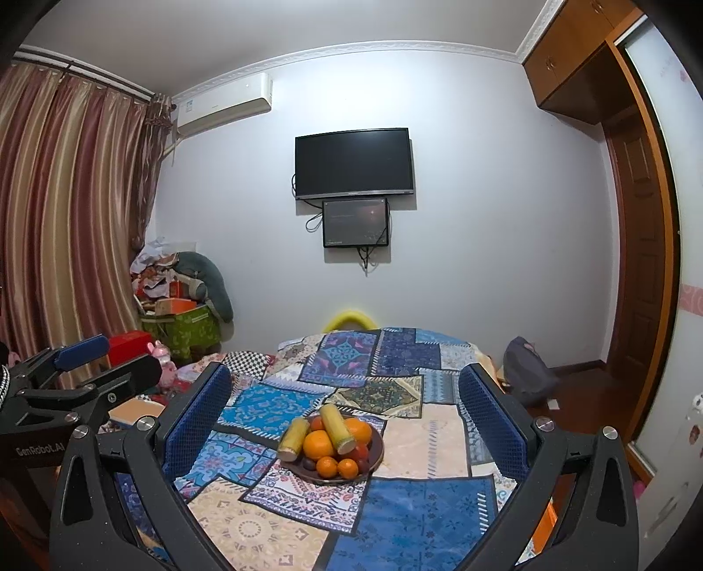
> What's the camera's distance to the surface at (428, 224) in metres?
Roughly 1.56m
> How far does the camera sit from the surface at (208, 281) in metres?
Roughly 1.70m
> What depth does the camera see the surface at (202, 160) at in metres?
Roughly 1.75m
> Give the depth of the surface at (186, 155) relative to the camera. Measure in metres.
Roughly 1.77m
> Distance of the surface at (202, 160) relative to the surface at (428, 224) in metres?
Roughly 1.75m
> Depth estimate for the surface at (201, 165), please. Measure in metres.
Roughly 1.76m
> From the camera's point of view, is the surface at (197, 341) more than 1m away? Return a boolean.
True
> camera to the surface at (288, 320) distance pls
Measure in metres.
Roughly 1.80m
